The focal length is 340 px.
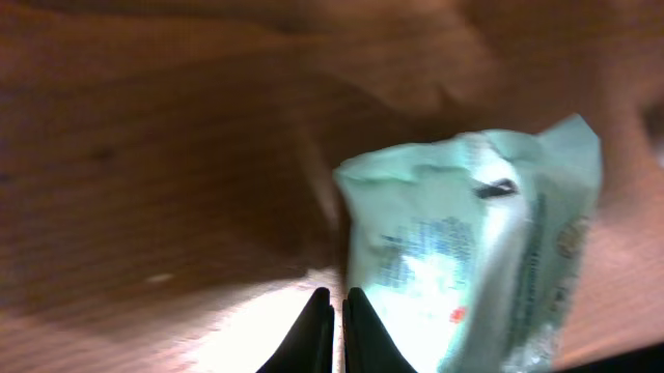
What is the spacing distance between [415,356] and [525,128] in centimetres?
8.5

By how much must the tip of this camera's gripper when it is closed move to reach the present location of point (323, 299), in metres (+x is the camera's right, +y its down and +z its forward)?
(-0.002, -0.004, -0.006)

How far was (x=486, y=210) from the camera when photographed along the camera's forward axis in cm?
10.0

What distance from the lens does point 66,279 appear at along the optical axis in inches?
3.27

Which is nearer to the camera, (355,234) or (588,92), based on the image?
(355,234)

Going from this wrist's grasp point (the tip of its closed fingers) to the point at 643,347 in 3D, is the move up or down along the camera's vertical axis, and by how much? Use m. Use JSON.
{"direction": "down", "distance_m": 0.050}

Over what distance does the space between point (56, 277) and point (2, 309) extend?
0.013 meters

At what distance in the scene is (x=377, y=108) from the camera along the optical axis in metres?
0.098

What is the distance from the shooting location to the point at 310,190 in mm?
98

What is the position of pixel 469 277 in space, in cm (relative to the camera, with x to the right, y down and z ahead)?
(4.1, 2.7, 10.2)

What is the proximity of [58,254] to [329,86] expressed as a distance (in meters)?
0.080

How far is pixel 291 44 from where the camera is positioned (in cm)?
8.7

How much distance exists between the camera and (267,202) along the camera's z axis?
9.5 centimetres

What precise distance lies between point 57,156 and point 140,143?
0.018 metres

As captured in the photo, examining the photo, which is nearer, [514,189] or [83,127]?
[83,127]

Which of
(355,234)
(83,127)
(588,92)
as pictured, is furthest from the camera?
(588,92)

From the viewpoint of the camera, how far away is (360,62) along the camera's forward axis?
94 mm

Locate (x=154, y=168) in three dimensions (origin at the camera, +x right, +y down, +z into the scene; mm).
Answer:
(-45, -5, 84)

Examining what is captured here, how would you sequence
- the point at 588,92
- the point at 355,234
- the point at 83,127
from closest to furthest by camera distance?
the point at 83,127
the point at 355,234
the point at 588,92

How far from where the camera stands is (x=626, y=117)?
132 mm

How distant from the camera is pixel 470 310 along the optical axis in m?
0.105

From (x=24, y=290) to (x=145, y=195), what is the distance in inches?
1.42

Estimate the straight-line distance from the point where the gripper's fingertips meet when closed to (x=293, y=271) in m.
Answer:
0.016

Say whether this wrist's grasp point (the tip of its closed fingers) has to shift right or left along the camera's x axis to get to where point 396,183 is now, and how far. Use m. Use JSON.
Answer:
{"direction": "right", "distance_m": 0.019}

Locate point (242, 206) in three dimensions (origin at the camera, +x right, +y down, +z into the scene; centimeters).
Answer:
(-2.5, 0.5, 9.3)

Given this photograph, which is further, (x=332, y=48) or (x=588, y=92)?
(x=588, y=92)

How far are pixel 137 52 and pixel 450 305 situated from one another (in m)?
0.107
